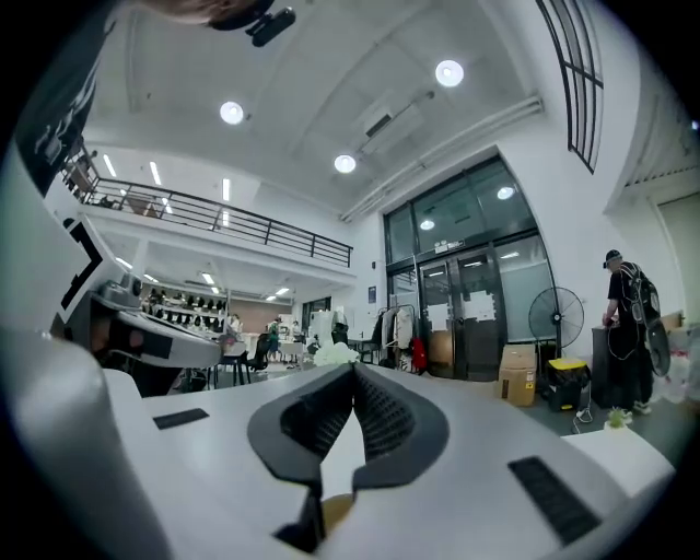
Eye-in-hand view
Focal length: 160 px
- further back: the surface at <410, 202> or the surface at <452, 334>: The surface at <410, 202>.
- the surface at <387, 140> distance from viewpoint: 385 cm.
- more remote of the surface at <410, 203> and the surface at <491, 385>: The surface at <410, 203>.
- viewer distance to the surface at <221, 207>: 368 cm.
- the surface at <241, 149> camera distance: 389 cm.
